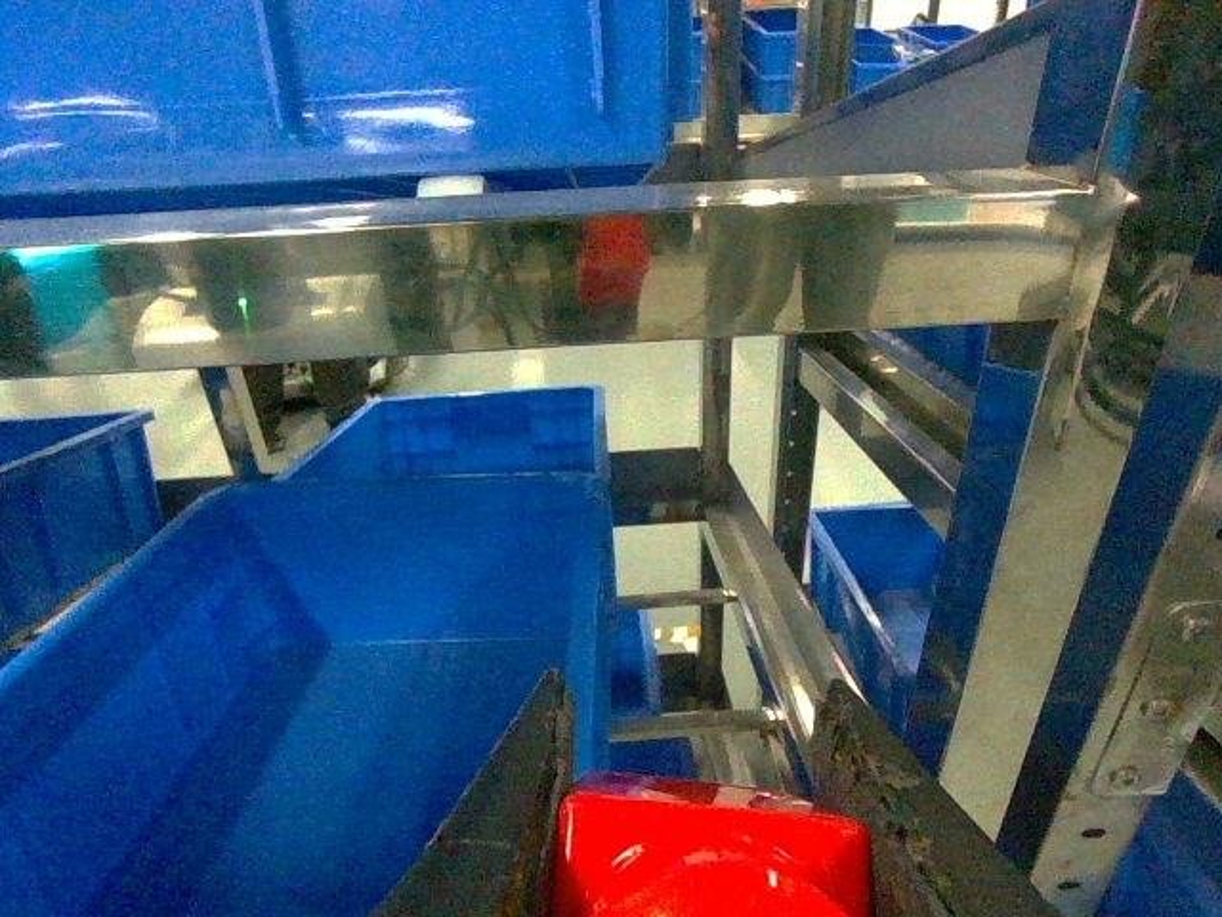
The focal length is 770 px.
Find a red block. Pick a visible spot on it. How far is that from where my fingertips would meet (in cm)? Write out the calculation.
Where the fingertips would meet: pixel (695, 652), depth ≈ 10.1 cm
Red block: pixel (699, 868), depth ≈ 7.0 cm
Forward = object depth - fingertip depth = 7.0 - 10.1 = -3.1 cm
Right of the fingertips ≈ -0.2 cm
Down from the fingertips ≈ 1.3 cm
Distance = sqrt(forward^2 + right^2 + down^2) = sqrt((-3.1)^2 + (-0.2)^2 + 1.3^2) = 3.4 cm
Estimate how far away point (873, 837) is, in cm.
7.1
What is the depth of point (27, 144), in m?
0.239
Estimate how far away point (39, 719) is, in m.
0.432
